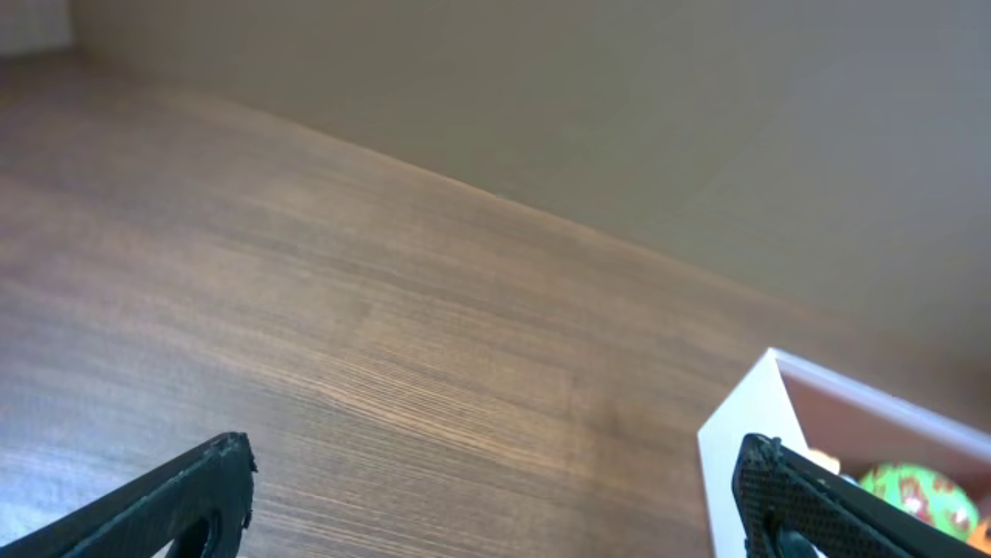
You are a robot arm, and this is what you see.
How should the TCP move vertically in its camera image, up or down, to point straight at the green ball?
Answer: Down in the wrist-cam view.
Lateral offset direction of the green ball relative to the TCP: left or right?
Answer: For the green ball, it's right.
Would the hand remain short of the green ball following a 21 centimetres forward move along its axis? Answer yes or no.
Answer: No.
